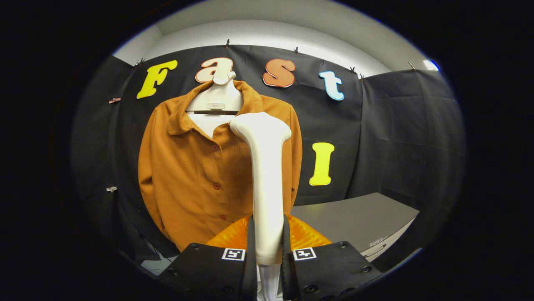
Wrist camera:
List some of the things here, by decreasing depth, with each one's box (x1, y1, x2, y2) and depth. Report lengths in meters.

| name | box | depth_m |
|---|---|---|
| yellow letter | [310, 143, 335, 186] | 0.796 |
| yellow letter | [195, 57, 233, 83] | 0.609 |
| white garment hanger | [185, 71, 243, 115] | 0.295 |
| orange-brown button shirt | [138, 81, 302, 251] | 0.278 |

